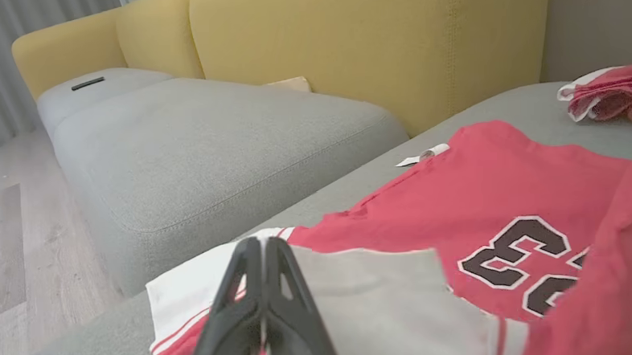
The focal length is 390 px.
From the look of it, the point at <395, 73> is eighty-one centimetres from the camera.
The distance between the camera and the point at <235, 26> comes out to one hundred twenty-four centimetres.
The camera sees the point at <43, 302> at a depth of ninety-four centimetres.
The depth at the point at <371, 9> is eighty centimetres.
Going straight from the point at <494, 65> to the point at <320, 161> covers thirty-eight centimetres.
The z-distance from the camera to the point at <494, 65> is seventy-seven centimetres.
The estimated depth of the point at <320, 161> from the camera is sixty-six centimetres.
